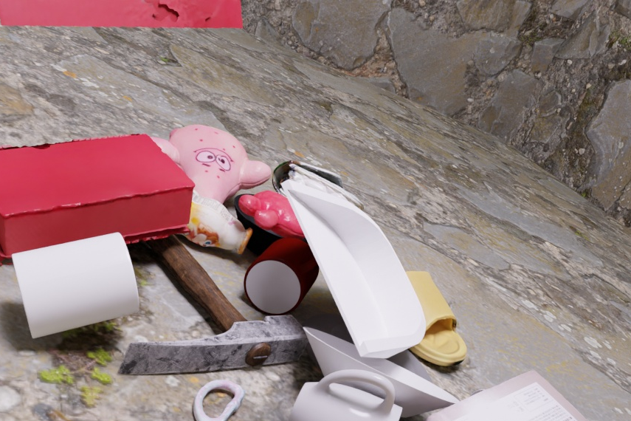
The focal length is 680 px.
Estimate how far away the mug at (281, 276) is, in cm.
81.4
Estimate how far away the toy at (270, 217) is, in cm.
87.5
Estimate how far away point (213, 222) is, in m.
0.84
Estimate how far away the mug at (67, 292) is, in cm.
60.6
